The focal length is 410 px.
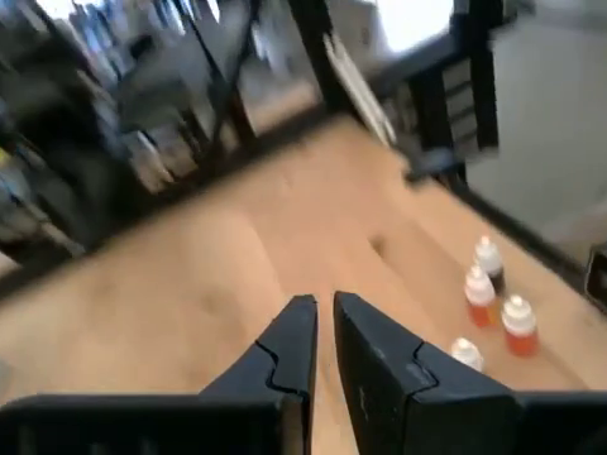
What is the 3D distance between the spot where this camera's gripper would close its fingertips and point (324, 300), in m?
0.264

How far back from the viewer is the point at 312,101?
2.141ft

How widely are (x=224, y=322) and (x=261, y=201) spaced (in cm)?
18.8

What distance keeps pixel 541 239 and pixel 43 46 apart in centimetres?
43.1

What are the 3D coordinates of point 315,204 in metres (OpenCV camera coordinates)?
(0.014, -0.027, 0.484)

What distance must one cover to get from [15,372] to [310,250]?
36.9 cm

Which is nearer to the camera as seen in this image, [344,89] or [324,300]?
[324,300]

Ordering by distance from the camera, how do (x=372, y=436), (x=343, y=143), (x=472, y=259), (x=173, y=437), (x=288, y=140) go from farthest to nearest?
(x=288, y=140)
(x=343, y=143)
(x=472, y=259)
(x=372, y=436)
(x=173, y=437)

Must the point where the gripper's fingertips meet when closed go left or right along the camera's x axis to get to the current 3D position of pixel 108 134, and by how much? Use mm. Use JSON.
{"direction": "left", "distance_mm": 165}

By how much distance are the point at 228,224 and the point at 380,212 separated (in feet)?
0.646

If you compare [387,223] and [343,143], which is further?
[343,143]

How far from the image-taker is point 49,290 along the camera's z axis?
22.13 inches

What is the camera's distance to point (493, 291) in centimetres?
28.0

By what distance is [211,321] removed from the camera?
401mm

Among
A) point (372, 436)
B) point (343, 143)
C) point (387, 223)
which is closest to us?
point (372, 436)

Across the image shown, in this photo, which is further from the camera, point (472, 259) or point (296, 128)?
point (296, 128)

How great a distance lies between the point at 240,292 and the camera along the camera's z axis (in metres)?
0.416

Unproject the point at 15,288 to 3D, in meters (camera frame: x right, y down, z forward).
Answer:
(-0.430, 0.092, 0.586)

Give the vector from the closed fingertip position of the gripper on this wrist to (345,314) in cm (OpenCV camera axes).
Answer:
(0.5, -0.1, -1.9)

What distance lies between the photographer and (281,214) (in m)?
0.494

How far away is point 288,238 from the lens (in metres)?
0.453

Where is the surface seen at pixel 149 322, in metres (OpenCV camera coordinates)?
(-0.166, 0.103, 0.432)

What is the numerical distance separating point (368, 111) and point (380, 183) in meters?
0.122

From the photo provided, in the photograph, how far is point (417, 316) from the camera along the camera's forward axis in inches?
12.73

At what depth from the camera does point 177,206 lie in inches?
23.86

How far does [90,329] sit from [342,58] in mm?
461

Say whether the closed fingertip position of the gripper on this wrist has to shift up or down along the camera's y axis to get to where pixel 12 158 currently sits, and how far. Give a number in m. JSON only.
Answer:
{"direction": "up", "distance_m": 0.075}
